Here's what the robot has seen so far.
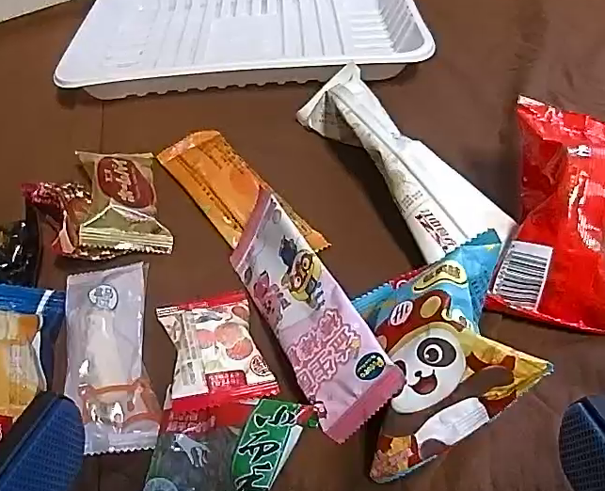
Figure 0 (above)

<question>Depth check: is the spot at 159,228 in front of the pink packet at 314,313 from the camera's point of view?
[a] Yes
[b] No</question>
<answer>[b]</answer>
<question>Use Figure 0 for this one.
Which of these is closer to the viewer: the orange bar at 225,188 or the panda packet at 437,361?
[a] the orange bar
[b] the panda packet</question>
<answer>[b]</answer>
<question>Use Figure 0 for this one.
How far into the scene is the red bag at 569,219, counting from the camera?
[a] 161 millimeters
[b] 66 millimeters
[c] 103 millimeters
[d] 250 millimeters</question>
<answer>[d]</answer>
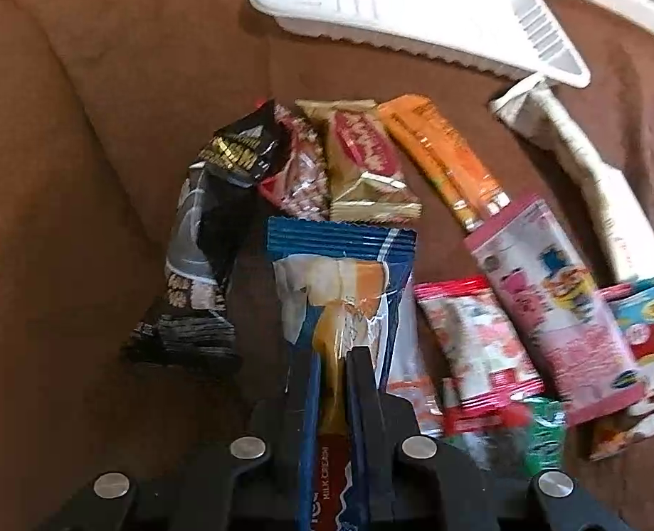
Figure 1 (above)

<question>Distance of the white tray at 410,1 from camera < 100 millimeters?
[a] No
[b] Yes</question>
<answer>[a]</answer>
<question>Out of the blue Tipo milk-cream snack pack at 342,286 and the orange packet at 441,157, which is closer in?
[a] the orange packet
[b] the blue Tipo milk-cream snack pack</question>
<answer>[b]</answer>
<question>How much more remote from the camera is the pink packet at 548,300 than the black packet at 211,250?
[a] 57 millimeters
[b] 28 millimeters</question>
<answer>[b]</answer>
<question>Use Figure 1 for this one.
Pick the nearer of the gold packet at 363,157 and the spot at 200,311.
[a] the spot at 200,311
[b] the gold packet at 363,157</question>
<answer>[a]</answer>
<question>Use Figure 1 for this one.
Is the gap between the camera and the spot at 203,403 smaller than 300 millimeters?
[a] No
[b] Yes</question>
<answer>[b]</answer>
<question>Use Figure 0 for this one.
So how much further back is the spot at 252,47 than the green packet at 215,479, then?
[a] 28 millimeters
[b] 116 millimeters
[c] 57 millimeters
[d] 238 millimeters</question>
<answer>[d]</answer>
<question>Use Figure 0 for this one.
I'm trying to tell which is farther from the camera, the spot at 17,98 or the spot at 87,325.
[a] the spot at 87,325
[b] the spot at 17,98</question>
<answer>[b]</answer>
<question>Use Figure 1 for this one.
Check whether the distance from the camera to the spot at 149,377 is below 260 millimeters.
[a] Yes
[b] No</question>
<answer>[a]</answer>
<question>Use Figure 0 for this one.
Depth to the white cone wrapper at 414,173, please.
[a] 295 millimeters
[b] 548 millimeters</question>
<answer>[a]</answer>
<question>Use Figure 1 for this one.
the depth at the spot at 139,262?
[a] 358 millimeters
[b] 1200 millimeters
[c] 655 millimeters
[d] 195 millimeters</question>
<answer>[d]</answer>
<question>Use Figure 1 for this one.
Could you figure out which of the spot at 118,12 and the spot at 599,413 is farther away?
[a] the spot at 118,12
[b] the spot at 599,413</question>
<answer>[a]</answer>
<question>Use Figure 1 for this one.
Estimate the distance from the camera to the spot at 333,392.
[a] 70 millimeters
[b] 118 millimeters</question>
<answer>[b]</answer>
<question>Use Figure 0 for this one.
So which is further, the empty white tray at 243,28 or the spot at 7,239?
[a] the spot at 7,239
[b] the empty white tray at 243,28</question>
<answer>[b]</answer>
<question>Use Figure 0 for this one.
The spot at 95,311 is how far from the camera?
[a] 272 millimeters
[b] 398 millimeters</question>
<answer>[a]</answer>
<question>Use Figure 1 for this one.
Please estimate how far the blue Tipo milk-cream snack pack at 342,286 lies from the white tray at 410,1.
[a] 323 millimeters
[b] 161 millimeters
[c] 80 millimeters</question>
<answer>[a]</answer>
